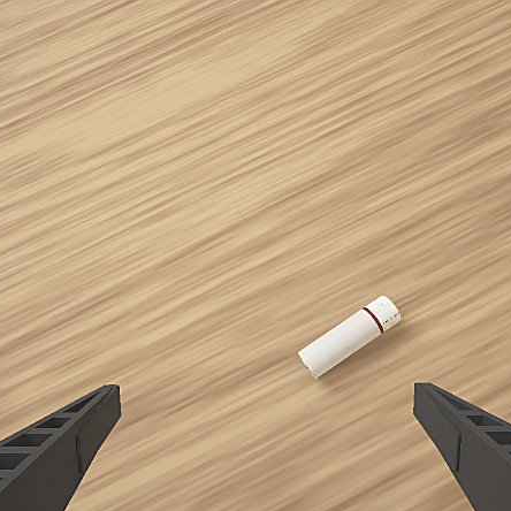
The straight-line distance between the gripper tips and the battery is 75 mm.
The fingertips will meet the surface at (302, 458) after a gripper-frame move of 17 mm right, 58 mm down and 53 mm forward.
